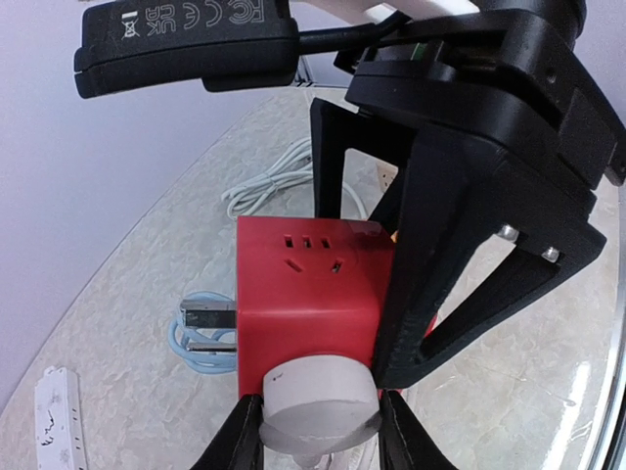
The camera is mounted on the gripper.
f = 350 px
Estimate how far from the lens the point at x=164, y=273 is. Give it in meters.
0.469 meters
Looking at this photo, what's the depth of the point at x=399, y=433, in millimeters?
68 millimeters
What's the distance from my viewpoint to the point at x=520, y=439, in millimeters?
223 millimeters
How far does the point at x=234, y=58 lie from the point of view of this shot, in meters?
0.065 meters
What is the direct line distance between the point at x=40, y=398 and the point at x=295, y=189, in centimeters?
49.3 centimeters
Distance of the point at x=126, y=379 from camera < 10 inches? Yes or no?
no
